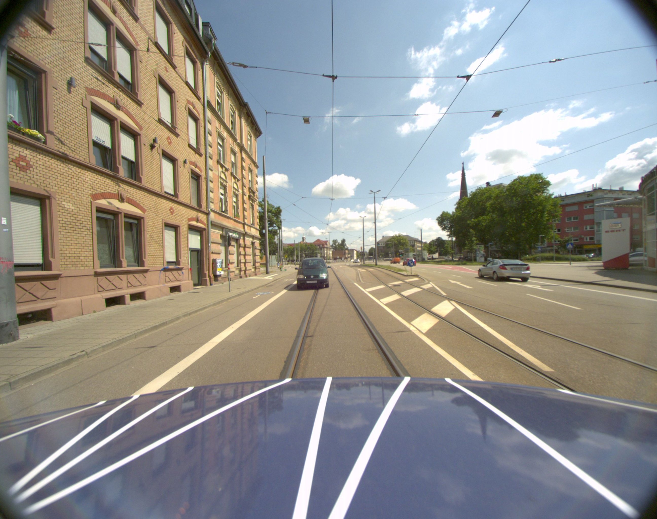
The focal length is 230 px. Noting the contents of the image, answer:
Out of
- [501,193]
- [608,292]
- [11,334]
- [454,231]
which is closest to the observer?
[11,334]

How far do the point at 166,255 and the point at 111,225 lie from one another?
2.22 m

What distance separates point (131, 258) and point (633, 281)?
23821mm

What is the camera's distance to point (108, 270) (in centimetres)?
790

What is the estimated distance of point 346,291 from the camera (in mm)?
11633

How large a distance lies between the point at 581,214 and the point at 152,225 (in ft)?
301

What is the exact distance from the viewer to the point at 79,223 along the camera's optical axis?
6814mm

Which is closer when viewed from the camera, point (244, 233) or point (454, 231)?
point (244, 233)

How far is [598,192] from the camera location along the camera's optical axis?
60.2m

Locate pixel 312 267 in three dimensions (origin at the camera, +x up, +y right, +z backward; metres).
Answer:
(-0.36, -1.14, -15.11)

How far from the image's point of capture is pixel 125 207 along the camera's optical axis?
27.7 ft

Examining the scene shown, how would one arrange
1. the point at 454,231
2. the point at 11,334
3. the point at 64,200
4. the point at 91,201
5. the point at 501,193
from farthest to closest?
the point at 454,231 > the point at 501,193 > the point at 91,201 > the point at 64,200 > the point at 11,334

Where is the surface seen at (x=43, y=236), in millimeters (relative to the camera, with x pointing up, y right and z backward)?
(659, -7468, -6020)

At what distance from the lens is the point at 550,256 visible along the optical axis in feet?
166

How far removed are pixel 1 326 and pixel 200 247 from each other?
31.7 feet

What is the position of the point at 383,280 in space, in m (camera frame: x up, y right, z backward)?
(-1.30, 3.73, -16.14)

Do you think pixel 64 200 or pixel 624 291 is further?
pixel 624 291

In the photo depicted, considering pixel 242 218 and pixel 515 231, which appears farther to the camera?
pixel 515 231

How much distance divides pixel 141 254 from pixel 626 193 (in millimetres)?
104356

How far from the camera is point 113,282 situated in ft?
25.7

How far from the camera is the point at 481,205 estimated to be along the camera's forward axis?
195ft

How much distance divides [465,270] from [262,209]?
86.8 ft

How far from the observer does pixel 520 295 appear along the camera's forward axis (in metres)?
9.39
